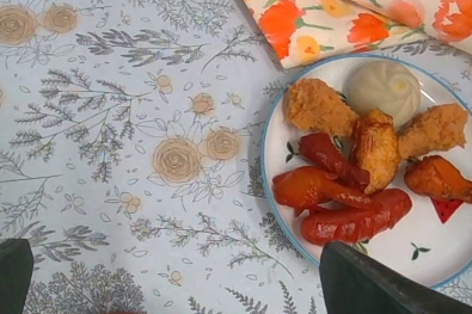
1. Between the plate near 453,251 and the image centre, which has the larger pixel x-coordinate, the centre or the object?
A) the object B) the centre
A
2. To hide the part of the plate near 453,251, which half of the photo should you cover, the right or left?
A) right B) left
A
